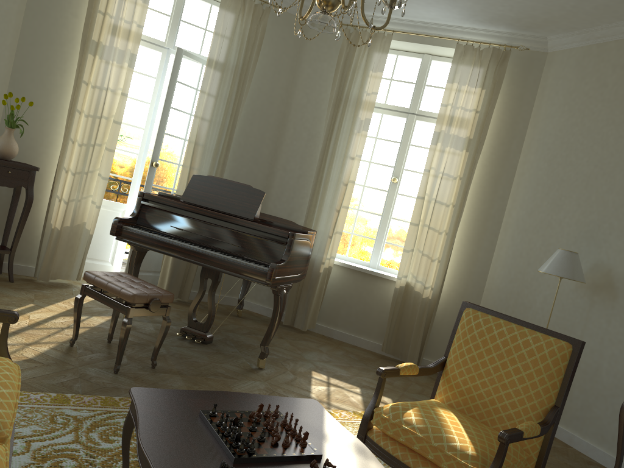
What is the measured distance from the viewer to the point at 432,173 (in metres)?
5.73

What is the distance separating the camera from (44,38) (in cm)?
525

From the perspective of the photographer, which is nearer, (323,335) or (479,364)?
(479,364)

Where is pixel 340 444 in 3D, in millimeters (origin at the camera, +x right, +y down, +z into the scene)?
(114, 848, 2176)

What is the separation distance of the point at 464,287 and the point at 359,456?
3866mm

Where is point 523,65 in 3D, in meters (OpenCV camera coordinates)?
(2.18, -1.74, 5.57)

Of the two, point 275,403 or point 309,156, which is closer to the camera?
point 275,403

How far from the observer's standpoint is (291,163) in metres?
6.35

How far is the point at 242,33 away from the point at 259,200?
2399 millimetres

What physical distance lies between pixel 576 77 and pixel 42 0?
5160mm

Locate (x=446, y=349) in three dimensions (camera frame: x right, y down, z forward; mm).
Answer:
(751, 642, 3006)

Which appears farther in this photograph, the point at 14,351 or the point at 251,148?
the point at 251,148

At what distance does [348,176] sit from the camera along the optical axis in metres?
5.86

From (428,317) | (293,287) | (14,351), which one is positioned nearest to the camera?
(14,351)

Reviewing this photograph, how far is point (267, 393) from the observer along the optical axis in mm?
3906

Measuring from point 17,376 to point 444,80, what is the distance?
17.7 feet

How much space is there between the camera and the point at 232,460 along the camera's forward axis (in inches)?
71.7

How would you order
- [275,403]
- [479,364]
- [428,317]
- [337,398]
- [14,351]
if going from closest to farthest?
1. [275,403]
2. [479,364]
3. [14,351]
4. [337,398]
5. [428,317]

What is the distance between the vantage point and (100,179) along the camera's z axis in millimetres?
5522

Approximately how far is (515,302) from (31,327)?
425 cm

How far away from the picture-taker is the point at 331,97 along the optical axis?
6.04 m

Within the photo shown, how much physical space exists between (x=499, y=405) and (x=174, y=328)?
3.15m

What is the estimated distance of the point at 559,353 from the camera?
2.56 metres
